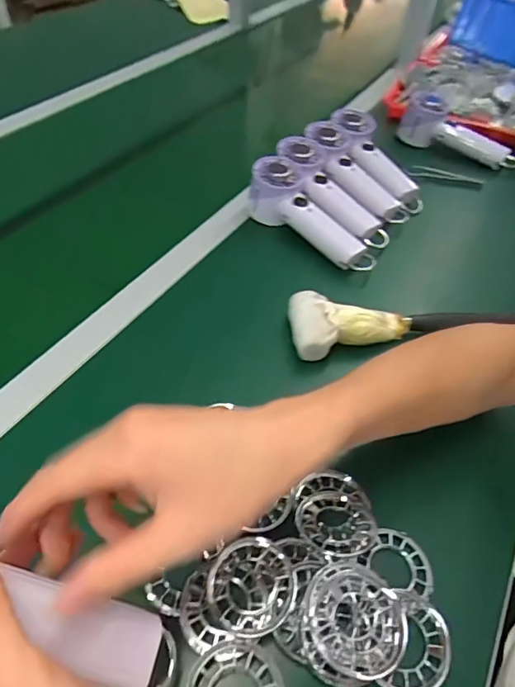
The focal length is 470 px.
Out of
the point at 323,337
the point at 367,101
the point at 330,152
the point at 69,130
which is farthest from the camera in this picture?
the point at 69,130

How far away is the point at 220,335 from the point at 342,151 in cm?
30.9

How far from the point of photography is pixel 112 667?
0.23m

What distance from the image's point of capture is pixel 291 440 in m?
0.24

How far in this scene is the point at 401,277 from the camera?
24.43 inches

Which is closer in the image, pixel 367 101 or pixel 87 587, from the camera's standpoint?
pixel 87 587

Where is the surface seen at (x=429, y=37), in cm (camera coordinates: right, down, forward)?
(50.0, -88.8, 136.5)

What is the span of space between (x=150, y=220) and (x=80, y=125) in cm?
85.0

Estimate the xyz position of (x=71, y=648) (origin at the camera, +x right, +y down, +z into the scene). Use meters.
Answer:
(-0.088, 0.144, 0.223)

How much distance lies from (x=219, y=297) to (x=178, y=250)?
0.252 feet

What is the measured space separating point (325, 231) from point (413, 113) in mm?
343

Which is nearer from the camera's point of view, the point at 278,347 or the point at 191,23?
the point at 278,347

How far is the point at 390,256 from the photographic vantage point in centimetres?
59.6

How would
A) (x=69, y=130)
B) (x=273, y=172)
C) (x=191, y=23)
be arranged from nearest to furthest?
(x=273, y=172) < (x=191, y=23) < (x=69, y=130)

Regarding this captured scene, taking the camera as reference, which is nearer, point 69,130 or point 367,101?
point 367,101

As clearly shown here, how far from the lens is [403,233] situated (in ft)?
2.00

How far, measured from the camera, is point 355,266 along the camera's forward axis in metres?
0.54

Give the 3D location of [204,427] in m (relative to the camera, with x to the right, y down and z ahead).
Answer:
(-0.027, 0.042, 0.235)

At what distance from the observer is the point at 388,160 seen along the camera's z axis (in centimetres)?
68.7

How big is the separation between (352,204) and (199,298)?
0.23 metres

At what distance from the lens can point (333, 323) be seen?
44.6 centimetres

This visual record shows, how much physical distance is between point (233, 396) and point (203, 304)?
0.16 m

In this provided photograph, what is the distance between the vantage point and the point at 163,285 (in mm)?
571
